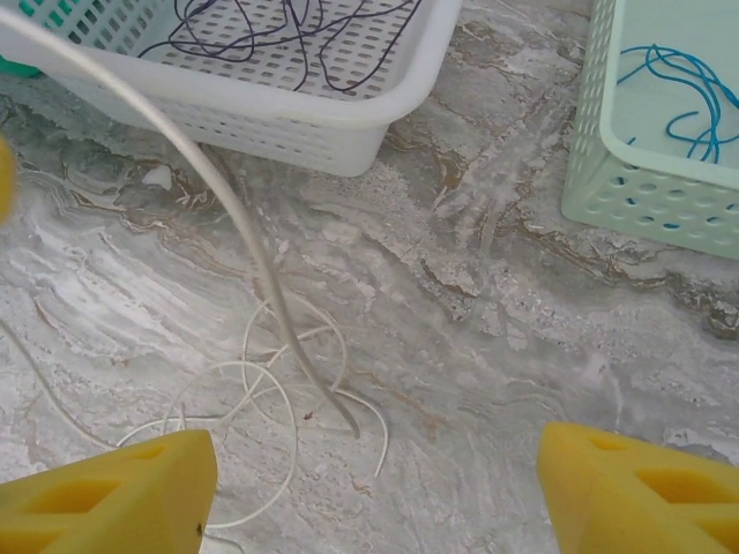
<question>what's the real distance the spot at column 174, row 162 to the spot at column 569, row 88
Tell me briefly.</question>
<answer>Best guess: 290 millimeters.</answer>
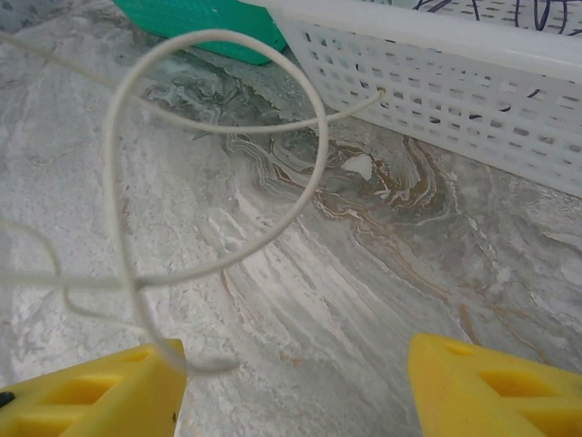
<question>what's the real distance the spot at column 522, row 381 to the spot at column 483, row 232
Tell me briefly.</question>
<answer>Best guess: 136 millimeters.</answer>
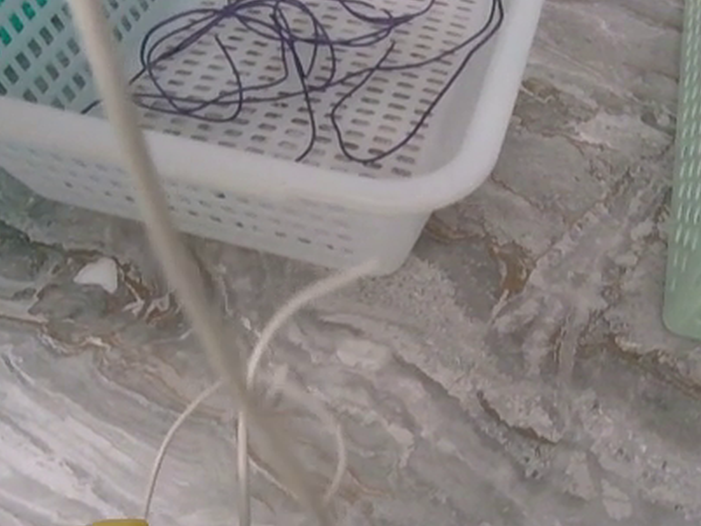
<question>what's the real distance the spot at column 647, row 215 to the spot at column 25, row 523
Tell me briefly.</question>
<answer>Best guess: 318 millimeters.</answer>
